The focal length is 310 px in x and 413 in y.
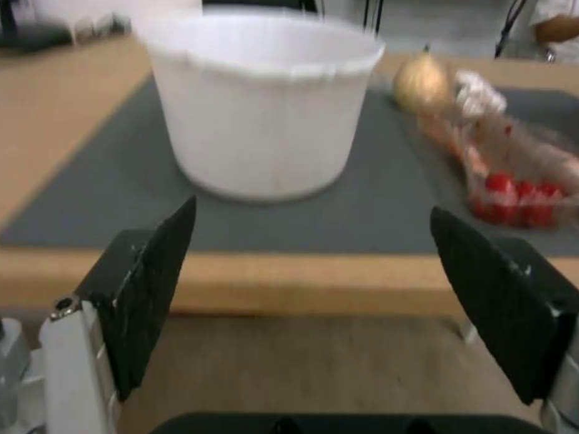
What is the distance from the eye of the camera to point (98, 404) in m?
0.06

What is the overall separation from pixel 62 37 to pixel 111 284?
0.69 metres

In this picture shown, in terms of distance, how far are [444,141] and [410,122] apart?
86 mm

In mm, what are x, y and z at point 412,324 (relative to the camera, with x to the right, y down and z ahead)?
(478, 313, 1190)

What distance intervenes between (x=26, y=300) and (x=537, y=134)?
0.55m

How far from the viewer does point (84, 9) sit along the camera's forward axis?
2.358ft

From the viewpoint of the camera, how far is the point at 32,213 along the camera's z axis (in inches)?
9.20

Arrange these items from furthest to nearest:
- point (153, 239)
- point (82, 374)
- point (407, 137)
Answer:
point (407, 137) → point (153, 239) → point (82, 374)

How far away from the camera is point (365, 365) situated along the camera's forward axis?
105.3cm

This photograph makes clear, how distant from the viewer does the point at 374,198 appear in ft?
0.92

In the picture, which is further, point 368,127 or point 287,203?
point 368,127

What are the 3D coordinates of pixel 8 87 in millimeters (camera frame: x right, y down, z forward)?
(-394, -136, 422)

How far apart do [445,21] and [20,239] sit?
3.28 metres

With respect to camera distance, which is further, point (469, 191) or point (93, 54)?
point (93, 54)

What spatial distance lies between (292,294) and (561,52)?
2.03 metres

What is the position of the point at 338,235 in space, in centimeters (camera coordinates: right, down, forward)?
(3.9, 1.1, 24.2)

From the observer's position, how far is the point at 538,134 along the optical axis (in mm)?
395

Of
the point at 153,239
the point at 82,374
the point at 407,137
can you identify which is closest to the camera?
the point at 82,374

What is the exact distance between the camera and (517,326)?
0.08 meters

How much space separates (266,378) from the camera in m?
1.00

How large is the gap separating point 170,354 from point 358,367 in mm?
648

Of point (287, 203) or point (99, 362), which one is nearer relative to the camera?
point (99, 362)

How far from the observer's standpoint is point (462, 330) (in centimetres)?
117.8
